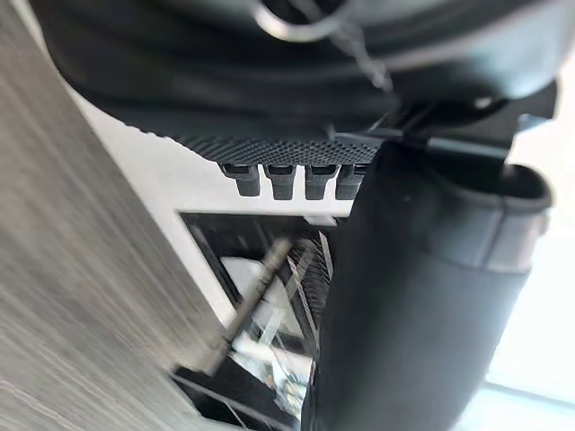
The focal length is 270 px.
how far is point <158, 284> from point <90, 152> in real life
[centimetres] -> 41 centimetres
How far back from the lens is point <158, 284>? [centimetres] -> 83 centimetres
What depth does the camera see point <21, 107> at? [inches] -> 20 inches
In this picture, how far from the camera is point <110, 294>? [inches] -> 28 inches
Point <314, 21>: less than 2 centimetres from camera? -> No
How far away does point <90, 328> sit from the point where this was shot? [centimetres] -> 66 centimetres
